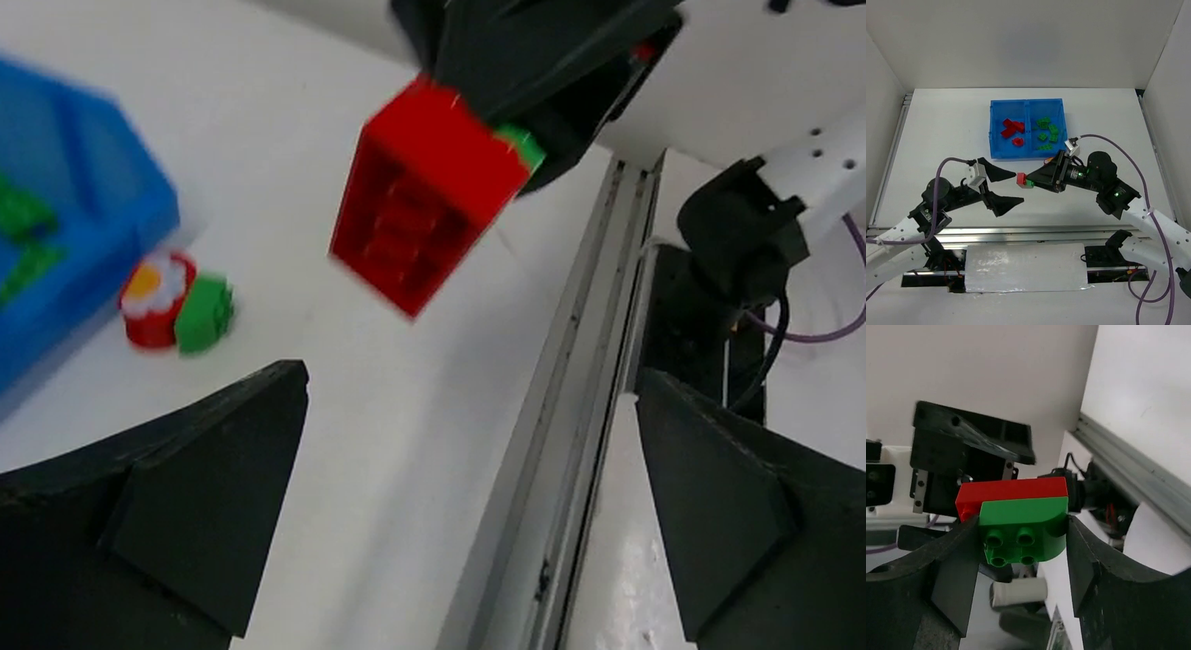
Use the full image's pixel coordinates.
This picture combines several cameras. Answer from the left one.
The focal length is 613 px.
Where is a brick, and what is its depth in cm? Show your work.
Pixel: (433, 193)
Endpoints: (357, 145), (476, 241)
Apparent span = sqrt((476 - 357)**2 + (241 - 145)**2) = 153 px
Real span ~ 3.2 cm
Distance = focal length * real span / apparent span = 613 * 3.2 / 153 = 12.8 cm
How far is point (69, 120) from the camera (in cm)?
38.8
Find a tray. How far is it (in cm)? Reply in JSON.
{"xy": [73, 187], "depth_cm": 42.4}
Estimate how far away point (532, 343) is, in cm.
48.8
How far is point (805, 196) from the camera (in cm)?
41.1
